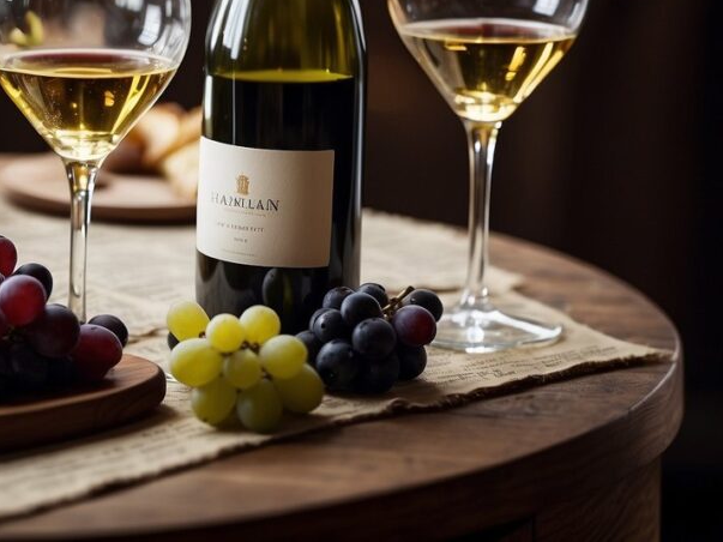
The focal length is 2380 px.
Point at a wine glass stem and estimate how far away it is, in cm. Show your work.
Pixel: (479, 210)
Endpoints: (474, 308), (483, 124)
Size in the image = √((483 - 474)² + (308 - 124)²) = 184 px
Real size ≈ 10.0 cm
Depth = focal length · real size / size in the image = 2380 · 10.0 / 184 = 129.3 cm
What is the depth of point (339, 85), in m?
1.211
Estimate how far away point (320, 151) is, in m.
1.189
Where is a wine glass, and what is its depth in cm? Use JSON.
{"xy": [486, 36], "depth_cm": 125.2}
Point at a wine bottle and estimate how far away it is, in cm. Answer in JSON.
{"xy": [281, 90], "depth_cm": 119.9}
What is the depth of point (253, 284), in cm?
119.6
